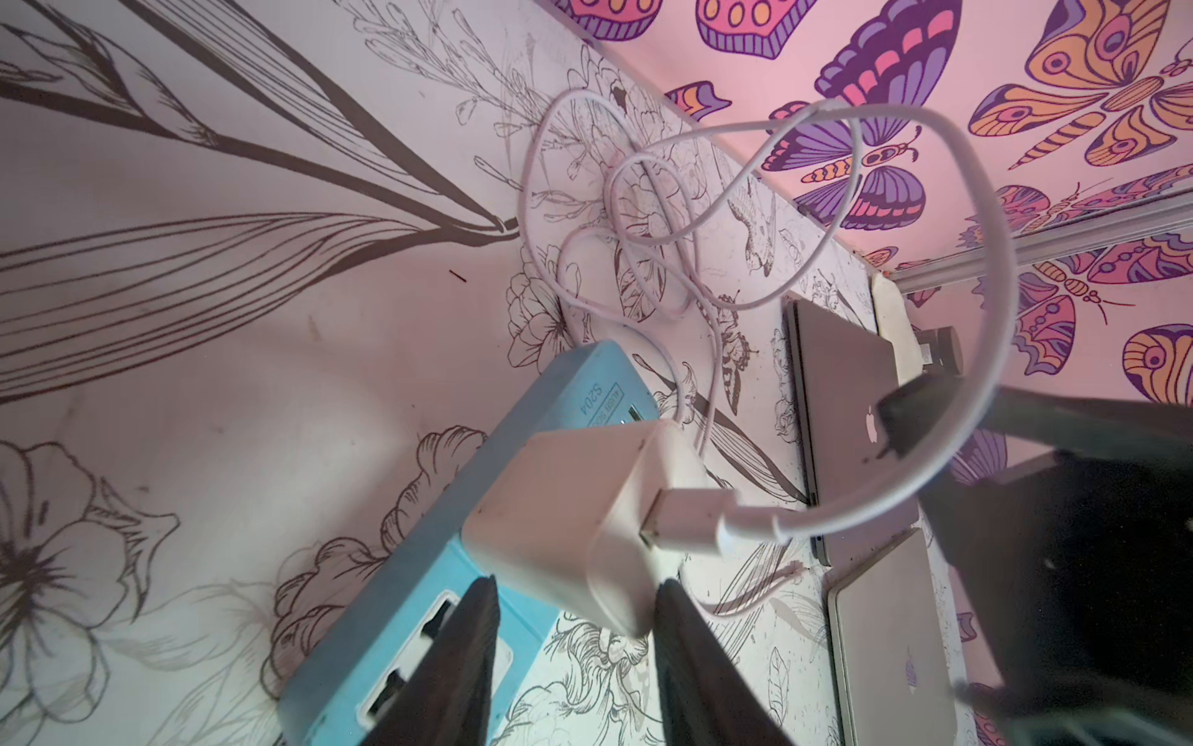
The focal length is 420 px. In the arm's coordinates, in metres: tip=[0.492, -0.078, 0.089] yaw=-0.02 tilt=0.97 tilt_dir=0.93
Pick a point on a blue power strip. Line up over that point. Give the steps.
Blue power strip: at (590, 390)
Going straight down, the gripper lands at: (577, 603)
Offset right in the picture ≈ 0.044 m
Offset up in the picture ≈ 0.060 m
Picture right, in the arm's axes = (cos(yaw), sin(yaw)) = (cos(-0.02), sin(-0.02)) = (1.000, -0.020)
Picture up, in the arm's axes = (-sin(yaw), cos(yaw)) = (0.020, 1.000)
Move = offset right · picture right + offset up · picture up = 0.044 · (1.000, -0.020) + 0.060 · (0.020, 1.000) = (0.045, 0.059) m
Goal = tip + move = (0.492, -0.078) + (0.045, 0.059) = (0.537, -0.019) m
Length of the move = √(0.045² + 0.059²) = 0.074 m
Already lined up (within 0.02 m)? 0.074 ≥ 0.02, so no
